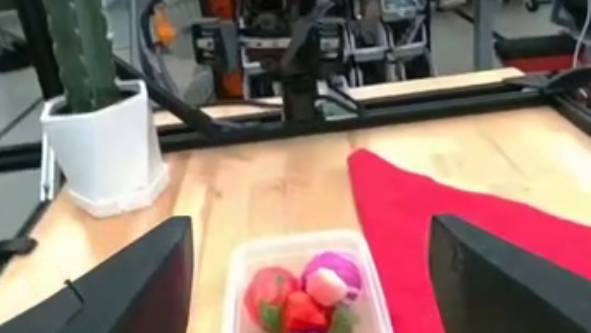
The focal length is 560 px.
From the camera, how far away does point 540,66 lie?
8.928ft

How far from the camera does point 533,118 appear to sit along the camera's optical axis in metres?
0.804

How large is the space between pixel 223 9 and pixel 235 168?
2048mm

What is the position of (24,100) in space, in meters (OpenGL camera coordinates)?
(-2.085, 0.503, -4.117)

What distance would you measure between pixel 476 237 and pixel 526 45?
2914 millimetres

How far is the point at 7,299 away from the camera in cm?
56.1

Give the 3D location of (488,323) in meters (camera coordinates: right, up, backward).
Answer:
(0.029, -0.023, -0.086)

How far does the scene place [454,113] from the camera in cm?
84.0

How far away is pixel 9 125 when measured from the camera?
3.656m

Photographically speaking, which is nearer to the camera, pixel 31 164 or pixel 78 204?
pixel 78 204

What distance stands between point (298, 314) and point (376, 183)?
0.889ft

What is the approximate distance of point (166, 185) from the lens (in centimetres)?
74.4

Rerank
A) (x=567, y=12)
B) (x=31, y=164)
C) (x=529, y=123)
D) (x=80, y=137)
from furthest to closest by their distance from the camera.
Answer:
(x=567, y=12), (x=31, y=164), (x=529, y=123), (x=80, y=137)

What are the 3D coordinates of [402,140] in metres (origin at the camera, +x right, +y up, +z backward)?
(0.147, 0.037, -0.792)

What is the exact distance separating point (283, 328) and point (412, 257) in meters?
0.168

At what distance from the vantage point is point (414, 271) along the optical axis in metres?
0.529

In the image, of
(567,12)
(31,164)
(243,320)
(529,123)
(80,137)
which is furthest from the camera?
(567,12)

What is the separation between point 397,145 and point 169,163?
33.0 cm

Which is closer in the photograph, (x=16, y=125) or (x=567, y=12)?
(x=567, y=12)

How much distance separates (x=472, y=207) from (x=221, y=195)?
0.300 meters

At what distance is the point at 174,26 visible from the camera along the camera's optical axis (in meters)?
2.853

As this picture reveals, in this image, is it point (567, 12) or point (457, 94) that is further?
point (567, 12)

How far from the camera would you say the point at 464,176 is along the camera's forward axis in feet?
2.237
